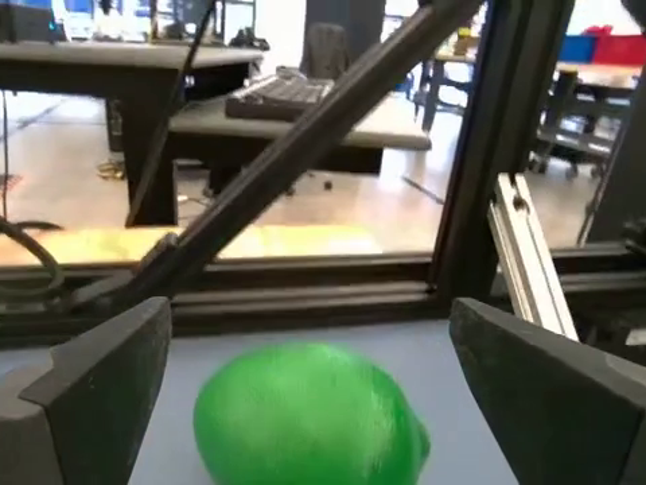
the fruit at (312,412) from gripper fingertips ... 1.7 in
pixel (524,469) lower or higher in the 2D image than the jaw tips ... lower
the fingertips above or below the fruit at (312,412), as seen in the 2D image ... above
